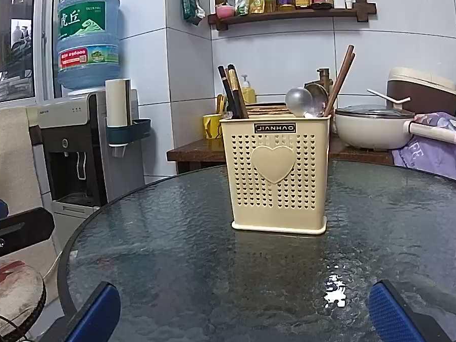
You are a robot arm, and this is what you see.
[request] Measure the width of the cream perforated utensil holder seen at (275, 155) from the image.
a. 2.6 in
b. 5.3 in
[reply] b
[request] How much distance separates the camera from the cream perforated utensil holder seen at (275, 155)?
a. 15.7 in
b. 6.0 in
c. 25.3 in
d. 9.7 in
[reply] a
